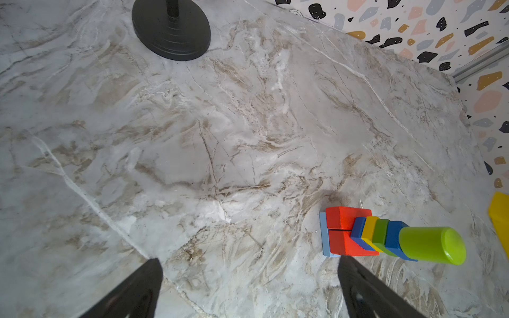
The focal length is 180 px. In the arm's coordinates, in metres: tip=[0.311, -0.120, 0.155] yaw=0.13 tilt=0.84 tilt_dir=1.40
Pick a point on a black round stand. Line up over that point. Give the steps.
Black round stand: at (170, 23)
Spot straight below the gripper: (212, 247)
Offset right in the picture: about -0.087 m
Offset up in the picture: about 0.299 m
Picture right, in the arm's axes = (cos(yaw), sin(yaw)) = (cos(0.13), sin(0.13)) = (0.992, 0.130)
Picture up, in the arm's axes = (-sin(yaw), cos(yaw)) = (-0.130, 0.992)
Move = offset right * picture right + offset up * picture up = -0.087 * (0.992, 0.130) + 0.299 * (-0.130, 0.992) = (-0.125, 0.285) m
New position = tip + move = (0.311, -0.120) + (-0.125, 0.285) = (0.186, 0.165) m
Distance to move = sqrt((-0.125)^2 + 0.285^2) = 0.311 m
Lined up before moving (within 0.02 m)? 0.311 >= 0.02, so no
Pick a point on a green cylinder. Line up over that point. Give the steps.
Green cylinder: at (432, 244)
Spot straight below the gripper: (212, 247)
Offset right in the picture: about 0.179 m
Offset up in the picture: about 0.008 m
Picture right, in the arm's axes = (cos(yaw), sin(yaw)) = (cos(0.13), sin(0.13)) = (0.992, 0.130)
Picture up, in the arm's axes = (-sin(yaw), cos(yaw)) = (-0.130, 0.992)
Move = offset right * picture right + offset up * picture up = 0.179 * (0.992, 0.130) + 0.008 * (-0.130, 0.992) = (0.177, 0.031) m
New position = tip + move = (0.311, -0.120) + (0.177, 0.031) = (0.488, -0.089) m
Distance to move = sqrt(0.177^2 + 0.031^2) = 0.180 m
Lined up before moving (within 0.02 m)? 0.180 >= 0.02, so no
